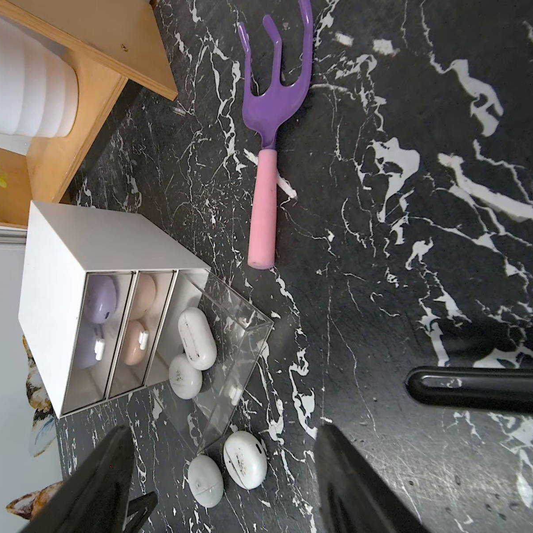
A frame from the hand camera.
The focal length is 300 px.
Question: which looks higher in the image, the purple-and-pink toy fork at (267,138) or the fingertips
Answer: the purple-and-pink toy fork at (267,138)

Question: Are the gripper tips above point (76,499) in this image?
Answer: yes

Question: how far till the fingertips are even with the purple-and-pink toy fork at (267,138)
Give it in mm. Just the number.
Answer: 242

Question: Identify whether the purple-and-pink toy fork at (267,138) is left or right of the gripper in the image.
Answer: right

